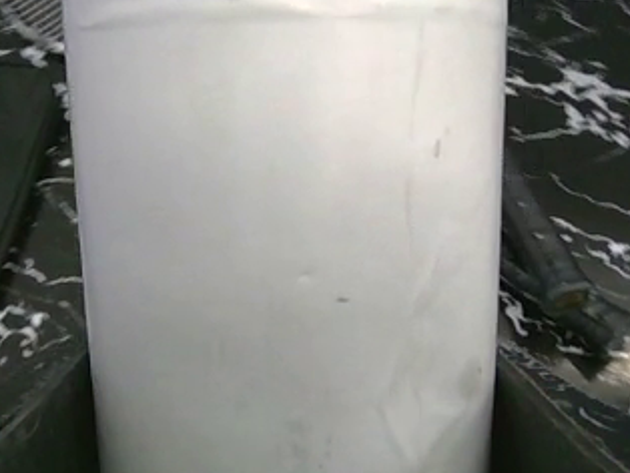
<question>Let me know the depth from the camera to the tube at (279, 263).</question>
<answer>9.4 centimeters</answer>
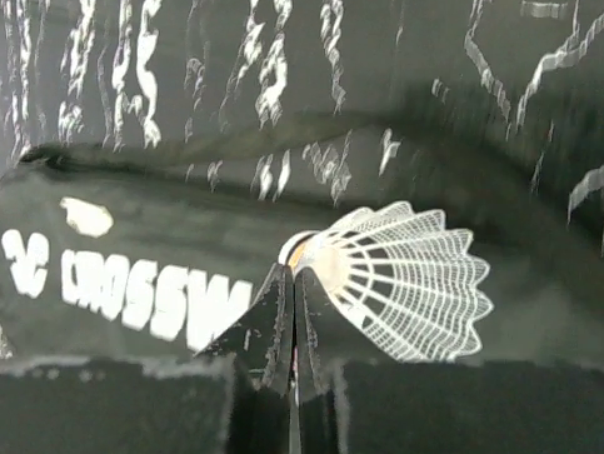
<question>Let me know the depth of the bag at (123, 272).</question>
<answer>39.7 centimeters</answer>
